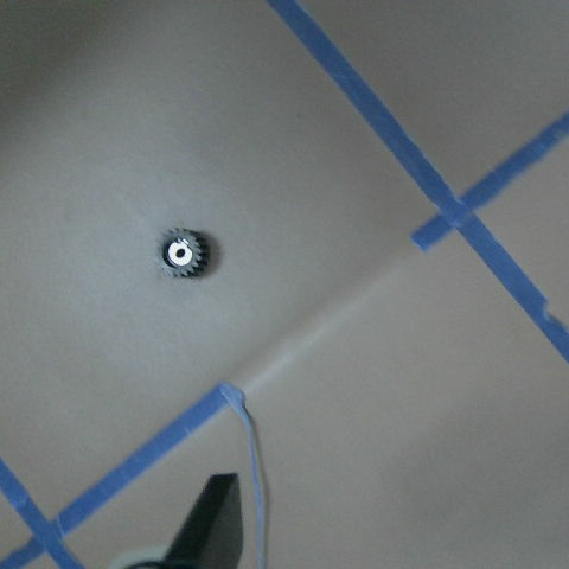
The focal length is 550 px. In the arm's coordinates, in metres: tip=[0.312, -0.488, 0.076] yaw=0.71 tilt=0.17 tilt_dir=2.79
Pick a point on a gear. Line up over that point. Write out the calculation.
Gear: pixel (184, 251)
Spot straight below the gripper: (407, 423)
Error right in the image: about -0.097 m
Error up in the image: about 0.077 m
Image right, in the arm's axes = (cos(yaw), sin(yaw)) = (cos(0.71), sin(0.71)) = (0.758, 0.652)
Image up, in the arm's axes = (-sin(yaw), cos(yaw)) = (-0.652, 0.758)
Move = error right * image right + error up * image up = -0.097 * (0.758, 0.652) + 0.077 * (-0.652, 0.758) = (-0.124, -0.005) m
Target = tip + move = (0.312, -0.488) + (-0.124, -0.005) = (0.188, -0.493) m
Length of the move = sqrt((-0.124)^2 + (-0.005)^2) = 0.124 m
Lined up already (within 0.02 m)? 0.124 >= 0.02, so no
